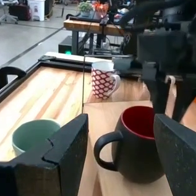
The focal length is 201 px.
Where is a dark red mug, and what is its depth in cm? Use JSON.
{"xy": [138, 138], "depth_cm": 28.7}
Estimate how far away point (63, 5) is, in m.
6.288
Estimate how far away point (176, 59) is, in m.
0.229
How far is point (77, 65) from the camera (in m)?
0.865
